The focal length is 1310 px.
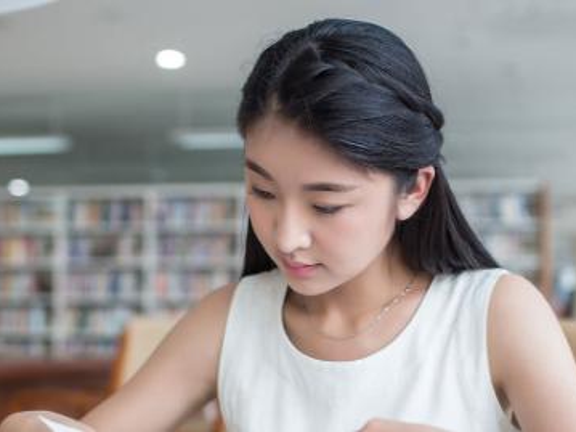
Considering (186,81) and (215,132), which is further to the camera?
(215,132)

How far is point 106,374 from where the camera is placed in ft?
20.2

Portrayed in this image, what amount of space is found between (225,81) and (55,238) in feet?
20.9

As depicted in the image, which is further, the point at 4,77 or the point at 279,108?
the point at 4,77

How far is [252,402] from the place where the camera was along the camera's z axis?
1157 millimetres

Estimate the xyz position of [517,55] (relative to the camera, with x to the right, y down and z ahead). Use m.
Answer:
(1.27, -0.89, 7.23)

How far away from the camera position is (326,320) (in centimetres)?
115

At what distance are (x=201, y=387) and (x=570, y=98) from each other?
26.8 ft

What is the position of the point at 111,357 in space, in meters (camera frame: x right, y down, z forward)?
(-0.86, 0.69, 6.46)

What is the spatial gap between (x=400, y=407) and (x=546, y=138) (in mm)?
10098

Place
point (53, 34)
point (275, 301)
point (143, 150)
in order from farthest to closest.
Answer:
point (143, 150) > point (53, 34) > point (275, 301)

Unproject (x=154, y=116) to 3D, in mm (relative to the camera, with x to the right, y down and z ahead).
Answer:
(-788, -589, 7794)

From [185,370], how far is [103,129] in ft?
24.4

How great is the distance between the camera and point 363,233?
3.36 ft

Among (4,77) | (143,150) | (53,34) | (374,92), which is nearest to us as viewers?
(374,92)

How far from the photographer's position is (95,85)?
649 cm

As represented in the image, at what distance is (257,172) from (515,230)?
27.5 feet

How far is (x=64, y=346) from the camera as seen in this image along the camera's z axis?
959cm

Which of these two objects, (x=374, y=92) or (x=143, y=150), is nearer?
(x=374, y=92)

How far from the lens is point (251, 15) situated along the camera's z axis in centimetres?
349

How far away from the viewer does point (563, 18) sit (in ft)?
20.0

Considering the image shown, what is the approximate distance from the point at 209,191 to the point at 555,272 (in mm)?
19155

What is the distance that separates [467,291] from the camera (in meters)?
1.12
